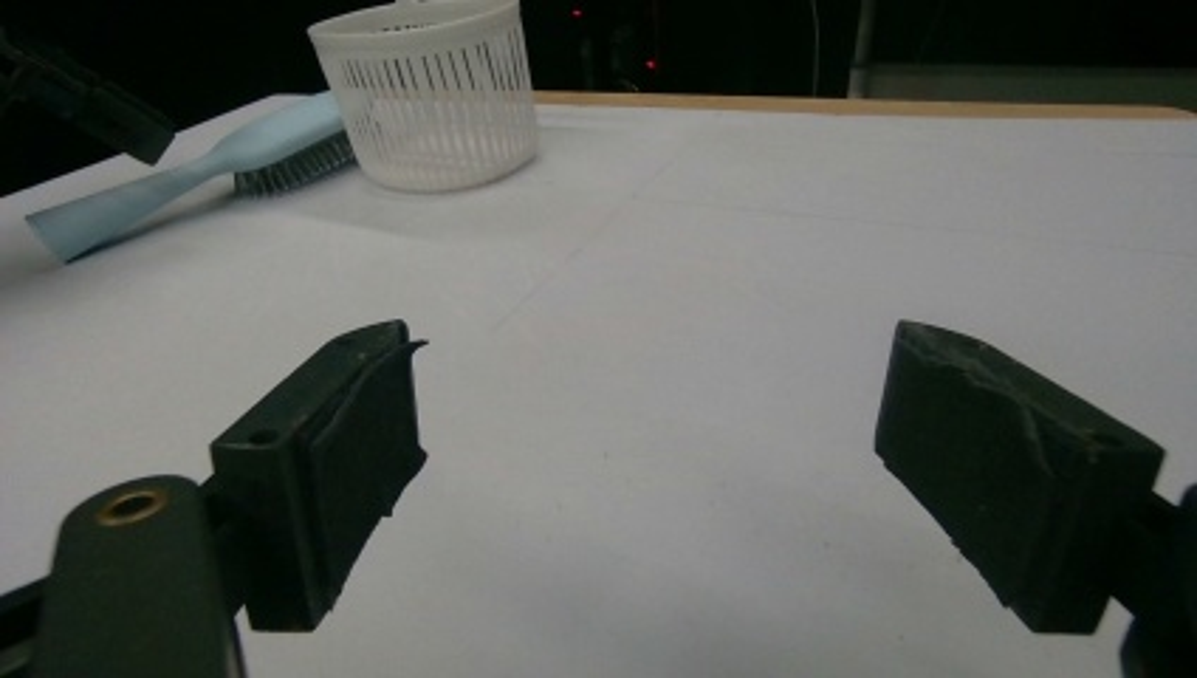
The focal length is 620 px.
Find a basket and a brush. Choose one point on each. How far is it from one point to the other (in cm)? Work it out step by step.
Basket: at (422, 60), depth ≈ 32.5 cm
Brush: at (289, 148), depth ≈ 40.1 cm
Gap across the image ≈ 11.1 cm
Depth gap = 40.1 - 32.5 = 7.6 cm
Total distance = sqrt(gap across the image^2 + depth gap^2) = sqrt(11.1^2 + 7.6^2) = 13.5 cm
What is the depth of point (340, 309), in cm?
28.2
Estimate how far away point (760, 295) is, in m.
0.25
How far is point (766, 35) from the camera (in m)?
1.65
